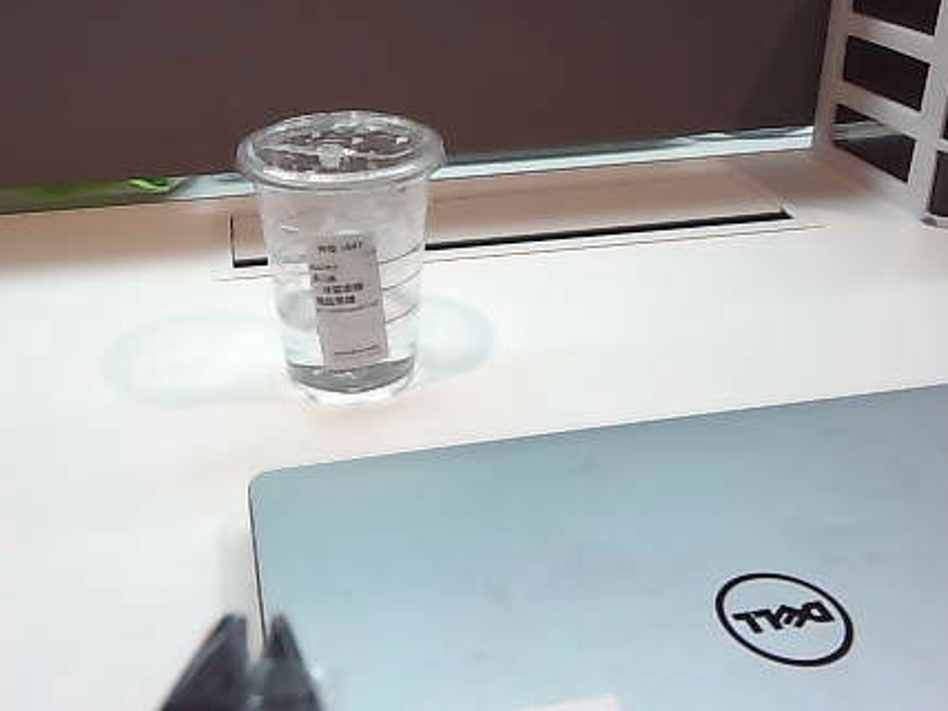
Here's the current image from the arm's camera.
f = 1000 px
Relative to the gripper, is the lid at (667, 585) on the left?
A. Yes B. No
B
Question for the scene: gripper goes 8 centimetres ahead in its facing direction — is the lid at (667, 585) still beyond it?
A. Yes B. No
A
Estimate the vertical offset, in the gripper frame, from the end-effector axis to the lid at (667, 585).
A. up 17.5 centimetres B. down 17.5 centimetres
B
